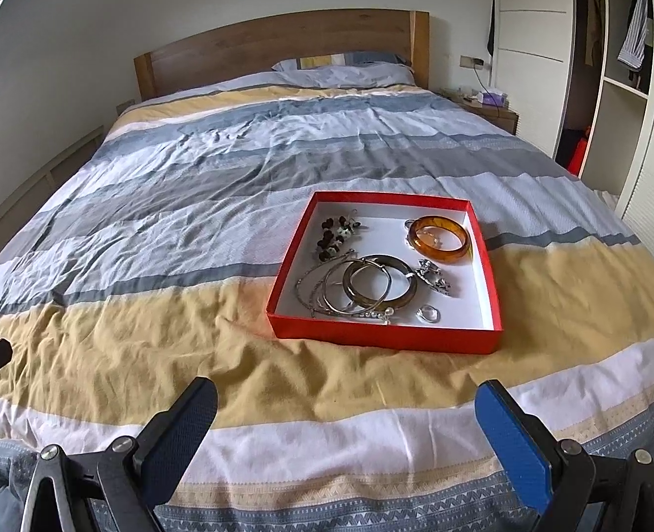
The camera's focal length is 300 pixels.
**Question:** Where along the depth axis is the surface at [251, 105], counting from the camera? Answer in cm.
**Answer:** About 115.9 cm

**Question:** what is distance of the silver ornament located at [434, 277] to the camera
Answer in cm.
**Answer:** About 30.8 cm

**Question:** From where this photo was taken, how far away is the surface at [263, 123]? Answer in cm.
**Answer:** About 88.9 cm

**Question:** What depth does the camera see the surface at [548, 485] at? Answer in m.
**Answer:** About 0.043 m

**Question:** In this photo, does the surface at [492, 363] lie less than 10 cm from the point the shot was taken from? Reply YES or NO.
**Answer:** NO

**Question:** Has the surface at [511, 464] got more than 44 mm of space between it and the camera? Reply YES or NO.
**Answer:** YES

